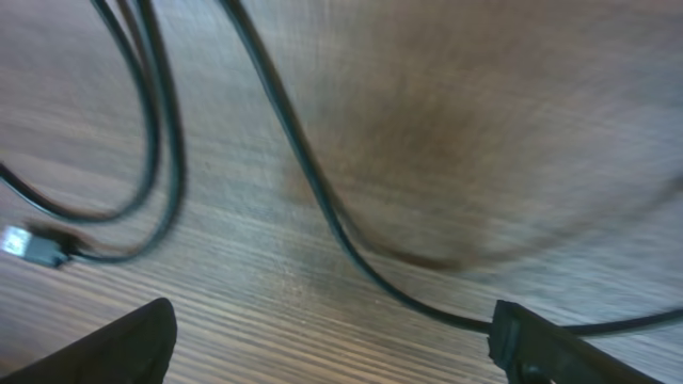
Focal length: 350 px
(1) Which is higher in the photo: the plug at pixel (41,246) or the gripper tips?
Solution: the plug at pixel (41,246)
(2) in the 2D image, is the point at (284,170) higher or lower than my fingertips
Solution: higher
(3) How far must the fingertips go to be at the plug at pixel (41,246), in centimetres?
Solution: 15.0 centimetres
